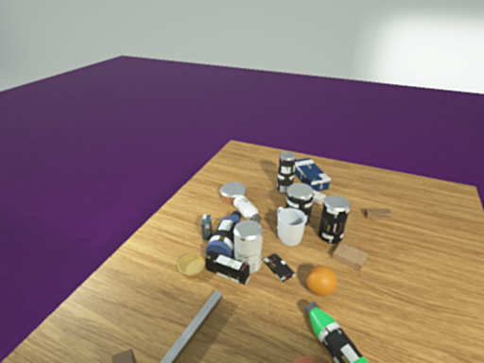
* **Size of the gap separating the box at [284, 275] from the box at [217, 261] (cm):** 5.6
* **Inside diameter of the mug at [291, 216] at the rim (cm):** 6.8
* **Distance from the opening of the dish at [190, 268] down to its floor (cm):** 1.2
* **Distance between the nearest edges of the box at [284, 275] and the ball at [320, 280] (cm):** 3.7
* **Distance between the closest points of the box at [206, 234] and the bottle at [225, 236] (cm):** 1.7
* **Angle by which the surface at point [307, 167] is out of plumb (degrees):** 89
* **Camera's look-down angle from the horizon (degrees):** 34
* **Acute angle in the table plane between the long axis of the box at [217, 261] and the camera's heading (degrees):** 64
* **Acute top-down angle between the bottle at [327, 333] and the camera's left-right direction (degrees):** 64
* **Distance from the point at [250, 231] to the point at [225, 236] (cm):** 9.4
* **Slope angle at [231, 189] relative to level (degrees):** 0
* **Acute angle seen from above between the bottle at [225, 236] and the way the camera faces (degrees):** 17
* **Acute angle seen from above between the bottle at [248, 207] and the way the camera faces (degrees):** 29
